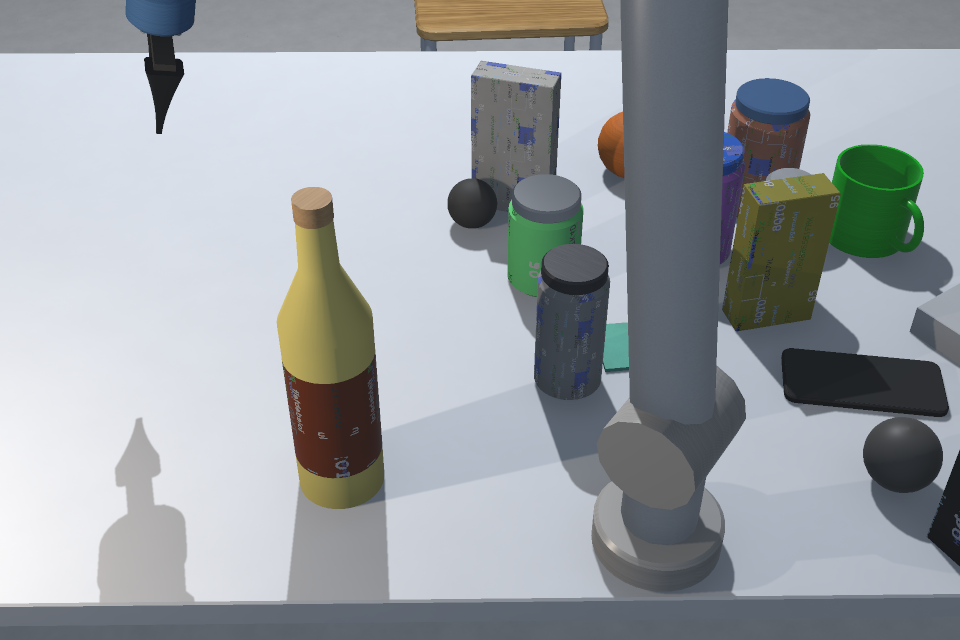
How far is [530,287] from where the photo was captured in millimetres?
1241

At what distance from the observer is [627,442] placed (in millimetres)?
885

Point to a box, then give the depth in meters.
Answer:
(513, 125), 1.297 meters

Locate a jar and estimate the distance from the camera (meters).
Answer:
[571,321], 1.064 meters

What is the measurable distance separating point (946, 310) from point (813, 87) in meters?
0.513

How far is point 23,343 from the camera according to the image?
1197mm

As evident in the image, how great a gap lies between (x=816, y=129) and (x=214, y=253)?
77.3 cm

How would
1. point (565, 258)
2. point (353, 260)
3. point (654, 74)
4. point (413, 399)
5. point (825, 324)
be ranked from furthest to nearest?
point (353, 260) > point (825, 324) > point (413, 399) > point (565, 258) > point (654, 74)

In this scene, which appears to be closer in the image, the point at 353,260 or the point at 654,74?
the point at 654,74

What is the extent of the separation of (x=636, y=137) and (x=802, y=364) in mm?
497

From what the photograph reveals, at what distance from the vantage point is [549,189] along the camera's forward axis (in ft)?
3.971

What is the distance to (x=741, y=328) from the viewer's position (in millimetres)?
1210

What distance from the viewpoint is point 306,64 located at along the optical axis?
1.646m

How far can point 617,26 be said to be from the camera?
12.036 ft

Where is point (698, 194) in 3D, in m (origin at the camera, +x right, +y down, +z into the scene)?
(0.140, -0.080, 0.758)

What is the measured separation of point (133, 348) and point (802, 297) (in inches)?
26.74

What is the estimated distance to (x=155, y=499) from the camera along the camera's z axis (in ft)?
3.410

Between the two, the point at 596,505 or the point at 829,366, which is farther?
the point at 829,366

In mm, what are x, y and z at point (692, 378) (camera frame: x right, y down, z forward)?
(152, 42, 848)
